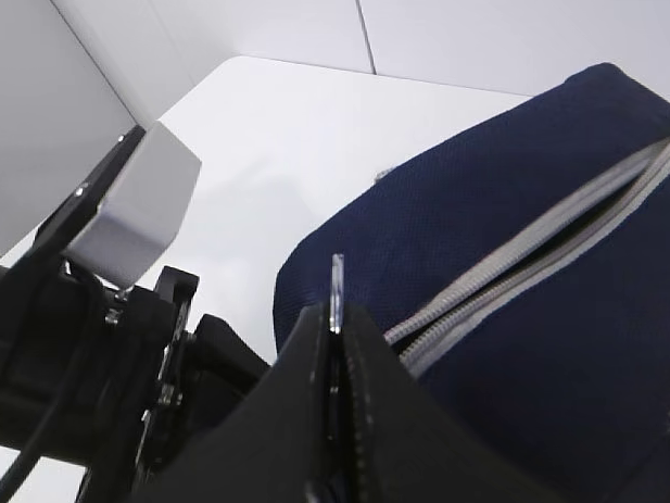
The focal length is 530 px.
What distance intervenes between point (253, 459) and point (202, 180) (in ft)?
1.986

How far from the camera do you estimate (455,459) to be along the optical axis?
2.60 inches

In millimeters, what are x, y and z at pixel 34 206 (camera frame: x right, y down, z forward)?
(-624, -93, 1116)

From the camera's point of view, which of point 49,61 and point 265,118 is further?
point 49,61

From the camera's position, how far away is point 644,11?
0.470 meters

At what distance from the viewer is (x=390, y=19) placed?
0.638m

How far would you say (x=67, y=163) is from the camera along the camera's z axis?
1.153m

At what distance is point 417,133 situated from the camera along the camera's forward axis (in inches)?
23.26

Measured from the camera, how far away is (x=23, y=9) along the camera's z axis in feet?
3.255

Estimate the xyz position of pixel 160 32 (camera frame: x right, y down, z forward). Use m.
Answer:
(-0.312, -0.392, 0.944)

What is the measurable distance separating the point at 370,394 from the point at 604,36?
1.792 ft

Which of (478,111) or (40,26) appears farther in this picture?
(40,26)

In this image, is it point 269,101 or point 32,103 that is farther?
point 32,103

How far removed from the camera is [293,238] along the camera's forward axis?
0.537 metres

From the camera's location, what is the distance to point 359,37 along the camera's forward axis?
2.252 feet

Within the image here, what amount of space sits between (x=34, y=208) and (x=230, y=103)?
0.619m

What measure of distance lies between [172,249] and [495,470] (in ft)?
1.817
